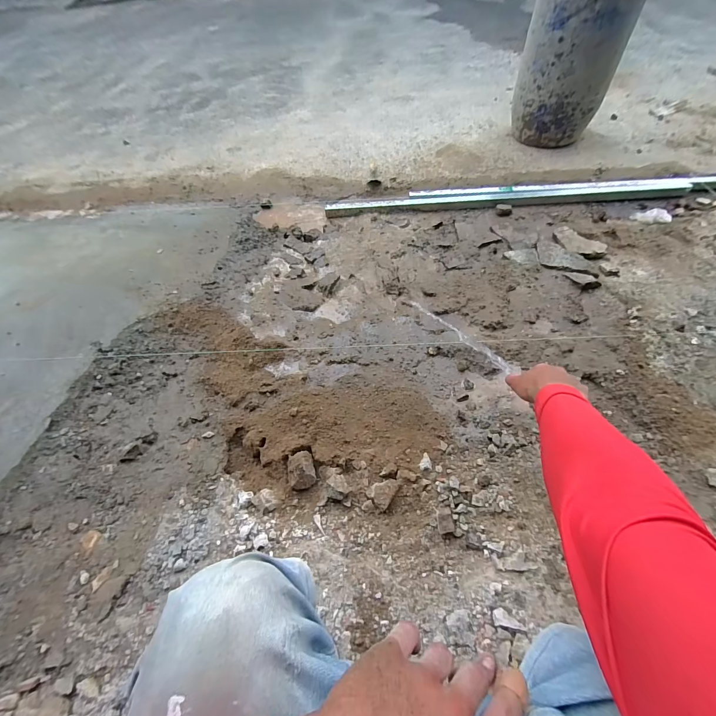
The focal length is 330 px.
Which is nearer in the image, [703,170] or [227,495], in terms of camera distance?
[227,495]

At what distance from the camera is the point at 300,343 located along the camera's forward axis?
3.247ft

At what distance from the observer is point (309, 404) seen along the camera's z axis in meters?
0.850

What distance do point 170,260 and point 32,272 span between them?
524 millimetres

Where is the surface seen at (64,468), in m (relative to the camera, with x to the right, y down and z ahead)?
(-0.710, 0.267, 0.804)

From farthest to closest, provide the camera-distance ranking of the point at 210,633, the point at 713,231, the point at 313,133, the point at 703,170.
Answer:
the point at 313,133 > the point at 703,170 > the point at 713,231 > the point at 210,633

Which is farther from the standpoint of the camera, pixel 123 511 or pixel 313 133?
pixel 313 133

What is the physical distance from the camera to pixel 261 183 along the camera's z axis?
166.9 centimetres

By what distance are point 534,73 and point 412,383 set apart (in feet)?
5.050

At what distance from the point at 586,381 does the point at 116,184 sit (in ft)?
7.484

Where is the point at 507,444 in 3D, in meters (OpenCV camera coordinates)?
(0.359, 0.207, 0.799)

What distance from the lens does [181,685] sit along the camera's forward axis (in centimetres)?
21.1

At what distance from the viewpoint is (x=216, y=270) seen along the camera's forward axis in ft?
4.056

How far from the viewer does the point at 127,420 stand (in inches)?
35.43

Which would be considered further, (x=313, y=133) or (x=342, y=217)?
(x=313, y=133)

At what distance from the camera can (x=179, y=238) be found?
1365 millimetres

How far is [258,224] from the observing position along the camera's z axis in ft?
4.773

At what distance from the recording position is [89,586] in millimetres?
659

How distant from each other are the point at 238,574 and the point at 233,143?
7.286ft

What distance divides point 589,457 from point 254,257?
127.0cm

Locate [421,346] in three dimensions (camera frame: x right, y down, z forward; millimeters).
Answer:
(185, -33, 962)

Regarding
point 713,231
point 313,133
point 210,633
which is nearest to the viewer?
point 210,633

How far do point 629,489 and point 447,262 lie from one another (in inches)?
40.93
